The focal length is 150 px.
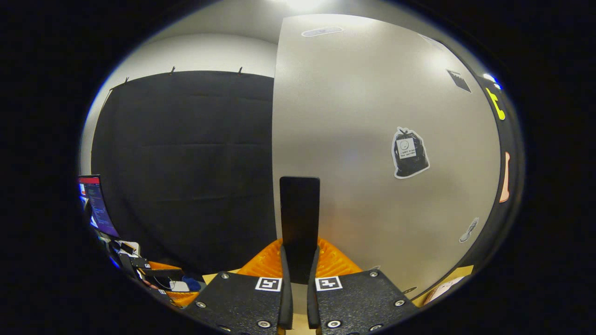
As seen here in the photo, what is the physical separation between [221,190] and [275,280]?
58.5 centimetres

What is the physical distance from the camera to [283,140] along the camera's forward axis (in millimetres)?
160

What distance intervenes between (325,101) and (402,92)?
0.276 ft

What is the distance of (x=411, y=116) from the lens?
0.329 feet

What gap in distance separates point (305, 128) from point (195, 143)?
1.785ft

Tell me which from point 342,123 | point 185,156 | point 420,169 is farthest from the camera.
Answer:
point 185,156

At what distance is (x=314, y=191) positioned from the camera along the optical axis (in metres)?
0.108

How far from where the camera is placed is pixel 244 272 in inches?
2.80

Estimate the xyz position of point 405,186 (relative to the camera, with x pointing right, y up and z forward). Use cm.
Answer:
(9.4, -1.6, 10.6)

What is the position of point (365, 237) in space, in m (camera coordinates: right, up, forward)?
(0.064, -0.072, 0.119)

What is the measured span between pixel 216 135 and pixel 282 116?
1.659 ft

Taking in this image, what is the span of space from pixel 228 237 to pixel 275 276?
0.634 m

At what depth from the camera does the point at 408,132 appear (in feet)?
0.339

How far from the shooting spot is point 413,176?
10.2 centimetres

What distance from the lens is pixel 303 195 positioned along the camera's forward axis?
11.1 centimetres

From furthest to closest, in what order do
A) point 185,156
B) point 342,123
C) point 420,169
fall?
point 185,156, point 342,123, point 420,169

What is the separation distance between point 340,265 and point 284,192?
0.077 meters

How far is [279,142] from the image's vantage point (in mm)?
162

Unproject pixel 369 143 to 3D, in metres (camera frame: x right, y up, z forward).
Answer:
(0.064, 0.028, 0.123)

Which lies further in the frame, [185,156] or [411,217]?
[185,156]

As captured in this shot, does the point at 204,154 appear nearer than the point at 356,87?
No

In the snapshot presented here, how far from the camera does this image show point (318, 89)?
139mm

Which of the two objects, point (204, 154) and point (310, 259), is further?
point (204, 154)
